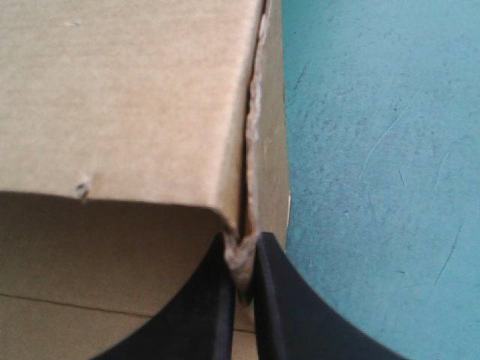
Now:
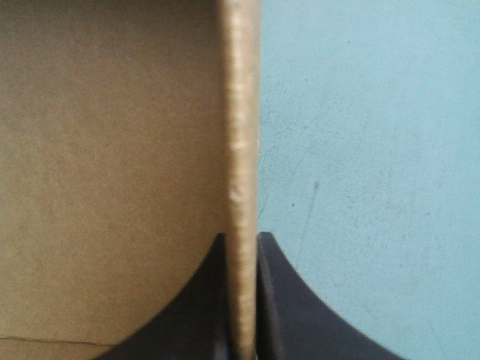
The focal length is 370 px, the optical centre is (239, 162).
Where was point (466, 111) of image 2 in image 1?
out of view
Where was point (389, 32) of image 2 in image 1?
out of view
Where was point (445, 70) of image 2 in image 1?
out of view
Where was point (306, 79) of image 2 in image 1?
out of view
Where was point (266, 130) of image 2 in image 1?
[449, 109]
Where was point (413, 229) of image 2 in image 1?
out of view
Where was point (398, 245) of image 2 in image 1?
out of view
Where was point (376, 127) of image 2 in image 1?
out of view
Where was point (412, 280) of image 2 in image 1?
out of view
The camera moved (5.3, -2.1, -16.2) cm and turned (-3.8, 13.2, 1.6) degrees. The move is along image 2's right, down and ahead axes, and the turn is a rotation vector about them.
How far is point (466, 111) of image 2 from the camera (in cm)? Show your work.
Same point in image 1: out of view, so can't triangulate
Depth ≈ 48.4 cm
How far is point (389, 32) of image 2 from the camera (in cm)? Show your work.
Same point in image 1: out of view, so can't triangulate
Depth ≈ 52.0 cm
